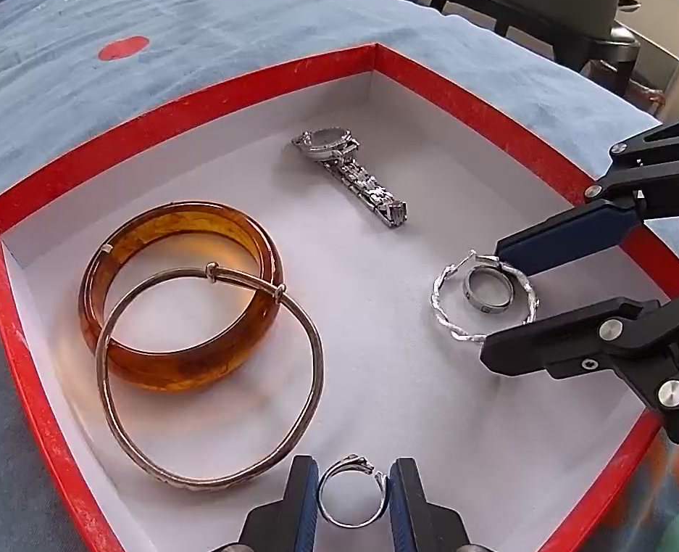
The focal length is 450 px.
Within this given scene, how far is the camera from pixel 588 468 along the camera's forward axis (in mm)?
119

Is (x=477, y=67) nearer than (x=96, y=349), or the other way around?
(x=96, y=349)

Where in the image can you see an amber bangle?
[181,296]

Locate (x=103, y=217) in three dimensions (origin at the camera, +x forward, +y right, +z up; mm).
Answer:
(172, -101, 29)

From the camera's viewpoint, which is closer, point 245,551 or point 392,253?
point 245,551

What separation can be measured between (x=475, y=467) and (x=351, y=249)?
0.091m

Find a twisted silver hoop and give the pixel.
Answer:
(436, 300)

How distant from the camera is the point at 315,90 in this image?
213 millimetres

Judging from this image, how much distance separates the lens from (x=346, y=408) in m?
0.131

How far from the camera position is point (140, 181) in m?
0.179

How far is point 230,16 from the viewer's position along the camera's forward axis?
33.7 cm

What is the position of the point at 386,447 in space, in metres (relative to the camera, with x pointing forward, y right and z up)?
(0.124, 0.014, -0.050)

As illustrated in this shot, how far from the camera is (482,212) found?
0.190 metres

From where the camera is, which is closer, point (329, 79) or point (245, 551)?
point (245, 551)

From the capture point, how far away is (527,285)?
0.160 meters

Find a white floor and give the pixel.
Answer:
[50, 384]

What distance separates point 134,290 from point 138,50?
0.263m

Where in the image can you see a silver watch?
(352, 172)

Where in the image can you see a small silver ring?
(352, 492)

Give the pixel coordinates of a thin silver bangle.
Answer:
[314, 376]

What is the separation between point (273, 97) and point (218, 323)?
116 mm

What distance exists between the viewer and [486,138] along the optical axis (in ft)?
0.632

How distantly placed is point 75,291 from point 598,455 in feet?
0.647
